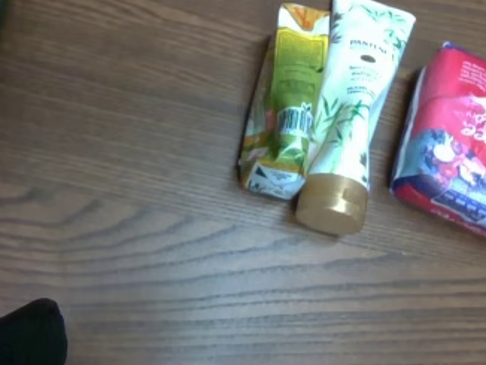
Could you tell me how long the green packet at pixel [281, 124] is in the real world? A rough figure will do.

~14 centimeters.

